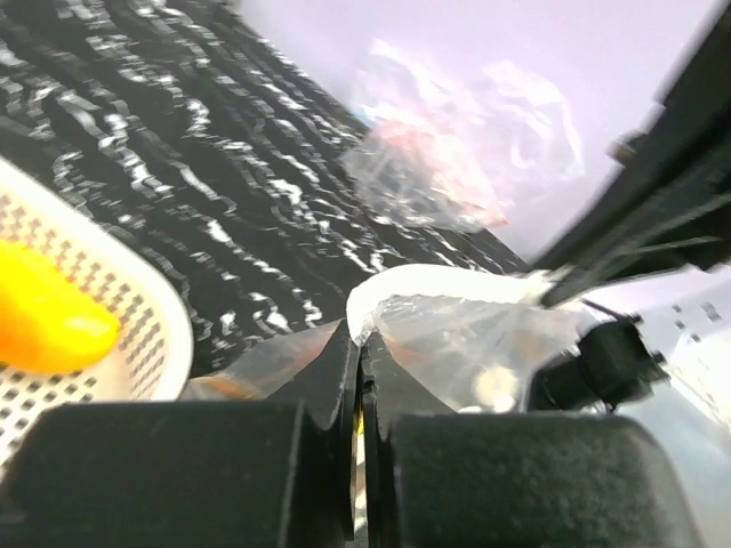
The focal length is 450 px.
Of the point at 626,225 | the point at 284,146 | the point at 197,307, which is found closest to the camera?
the point at 626,225

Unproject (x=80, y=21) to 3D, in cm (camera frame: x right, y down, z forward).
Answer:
(-33.6, -30.2, 51.7)

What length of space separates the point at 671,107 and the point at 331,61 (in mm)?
699

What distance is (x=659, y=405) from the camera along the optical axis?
73.4cm

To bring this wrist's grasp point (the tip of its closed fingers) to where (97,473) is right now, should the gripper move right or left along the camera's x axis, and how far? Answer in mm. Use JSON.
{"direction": "left", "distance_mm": 18}

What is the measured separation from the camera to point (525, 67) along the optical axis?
66.3 cm

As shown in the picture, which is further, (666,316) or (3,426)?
(666,316)

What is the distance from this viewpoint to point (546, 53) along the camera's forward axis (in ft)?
2.11

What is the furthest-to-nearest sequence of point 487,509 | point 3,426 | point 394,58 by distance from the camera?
point 394,58 > point 3,426 > point 487,509

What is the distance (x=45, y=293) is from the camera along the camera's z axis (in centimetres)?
27.2

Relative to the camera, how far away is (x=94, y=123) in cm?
44.3

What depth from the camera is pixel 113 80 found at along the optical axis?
0.49m

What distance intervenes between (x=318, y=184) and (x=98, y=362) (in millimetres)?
346

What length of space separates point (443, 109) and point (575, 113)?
19.8 centimetres

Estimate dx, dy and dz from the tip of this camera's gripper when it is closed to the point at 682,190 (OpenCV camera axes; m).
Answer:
(0.123, -0.053, 0.019)

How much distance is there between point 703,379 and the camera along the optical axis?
859 mm

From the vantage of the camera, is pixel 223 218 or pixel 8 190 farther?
pixel 223 218

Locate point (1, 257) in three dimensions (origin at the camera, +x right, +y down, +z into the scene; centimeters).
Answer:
(-22.4, -1.3, 27.0)

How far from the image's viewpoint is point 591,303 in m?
0.78

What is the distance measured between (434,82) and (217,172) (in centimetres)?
40.3

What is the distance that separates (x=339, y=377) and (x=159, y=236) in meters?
0.37

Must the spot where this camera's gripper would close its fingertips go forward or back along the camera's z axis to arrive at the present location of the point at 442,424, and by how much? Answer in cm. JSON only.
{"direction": "back", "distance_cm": 11.5}

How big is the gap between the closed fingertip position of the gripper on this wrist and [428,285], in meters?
0.03

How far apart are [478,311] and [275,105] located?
0.54 meters

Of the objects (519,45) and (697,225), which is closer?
(697,225)

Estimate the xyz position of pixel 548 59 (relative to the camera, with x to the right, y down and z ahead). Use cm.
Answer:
(26.6, -32.0, 64.6)

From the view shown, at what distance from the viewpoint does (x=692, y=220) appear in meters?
0.19
